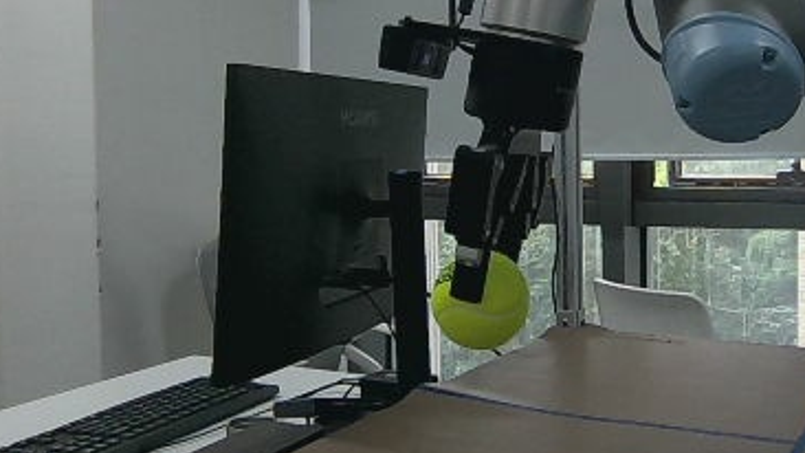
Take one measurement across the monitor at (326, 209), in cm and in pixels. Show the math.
True size ≈ 31.4 cm
Endpoints: (321, 350), (332, 75)
Apparent size = √((332 - 321)² + (350 - 75)²) = 275 px
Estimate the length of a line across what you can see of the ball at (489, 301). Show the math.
True size ≈ 6.3 cm
Endpoints: (436, 317), (527, 290)
Apparent size = √((527 - 436)² + (317 - 290)²) = 95 px
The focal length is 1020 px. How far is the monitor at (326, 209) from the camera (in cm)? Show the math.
Distance from the camera = focal length × true size / apparent size = 1020 × 31.4 / 275 = 116.5 cm
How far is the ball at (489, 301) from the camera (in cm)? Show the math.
Distance from the camera = focal length × true size / apparent size = 1020 × 6.3 / 95 = 67.6 cm
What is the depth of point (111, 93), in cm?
229.2
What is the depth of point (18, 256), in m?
2.339
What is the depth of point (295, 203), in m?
1.091
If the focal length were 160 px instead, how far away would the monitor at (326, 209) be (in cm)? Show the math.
Distance from the camera = focal length × true size / apparent size = 160 × 31.4 / 275 = 18.3 cm
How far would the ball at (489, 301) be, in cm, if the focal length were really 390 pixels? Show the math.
Distance from the camera = focal length × true size / apparent size = 390 × 6.3 / 95 = 25.9 cm
